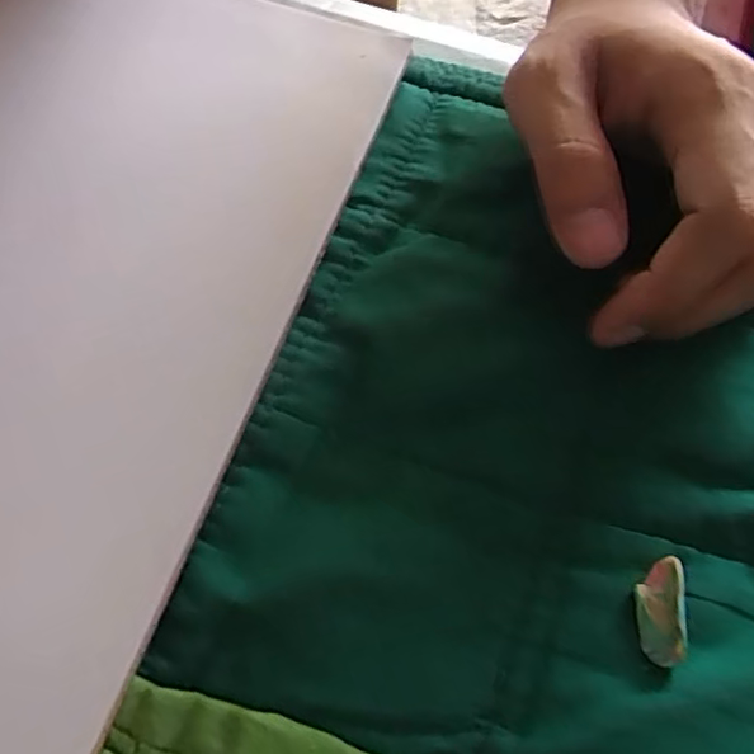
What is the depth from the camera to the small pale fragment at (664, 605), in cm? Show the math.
Opposite edges: (658, 560), (662, 668)
True span parallel to the image plane ≈ 2.8 cm
Span in pixels = √((662 − 658)² + (668 − 560)²) = 108 px
Focal length ≈ 730 px
Depth = focal length × true span ÷ span in pixels = 730 × 2.8 ÷ 108 = 18.9 cm
